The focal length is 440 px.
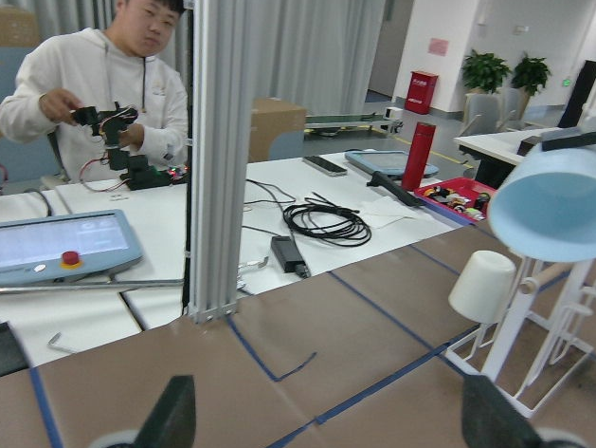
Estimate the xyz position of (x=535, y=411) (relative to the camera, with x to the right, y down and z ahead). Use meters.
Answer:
(0.283, 0.223, 0.519)

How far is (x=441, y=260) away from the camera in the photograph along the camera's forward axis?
0.73 metres

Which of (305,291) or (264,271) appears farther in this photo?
(264,271)

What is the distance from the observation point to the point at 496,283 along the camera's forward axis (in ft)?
1.65

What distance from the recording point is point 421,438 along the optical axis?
467mm

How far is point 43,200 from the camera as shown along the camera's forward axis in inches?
32.68

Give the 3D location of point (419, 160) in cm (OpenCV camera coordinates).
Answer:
(28.4, -14.8, 102.9)

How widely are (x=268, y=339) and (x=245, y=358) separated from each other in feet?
0.13

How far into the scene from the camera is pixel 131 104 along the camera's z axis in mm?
1038

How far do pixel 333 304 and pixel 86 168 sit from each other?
2.215ft

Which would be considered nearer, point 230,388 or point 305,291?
point 230,388

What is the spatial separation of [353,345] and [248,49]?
368 mm

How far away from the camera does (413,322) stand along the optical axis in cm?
60.3

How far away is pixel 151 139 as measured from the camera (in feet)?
3.35

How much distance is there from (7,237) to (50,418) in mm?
401

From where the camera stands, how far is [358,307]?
1.992 feet

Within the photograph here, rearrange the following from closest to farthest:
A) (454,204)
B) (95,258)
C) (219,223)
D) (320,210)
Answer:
(219,223)
(95,258)
(320,210)
(454,204)

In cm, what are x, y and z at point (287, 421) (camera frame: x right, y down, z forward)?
(-1.1, 20.7, 45.9)

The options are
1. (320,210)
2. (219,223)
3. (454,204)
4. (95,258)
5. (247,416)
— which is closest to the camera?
(247,416)

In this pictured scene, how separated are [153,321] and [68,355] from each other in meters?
0.10

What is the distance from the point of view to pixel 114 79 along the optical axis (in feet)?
3.34

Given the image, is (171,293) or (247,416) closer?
(247,416)

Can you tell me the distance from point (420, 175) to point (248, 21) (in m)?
0.69
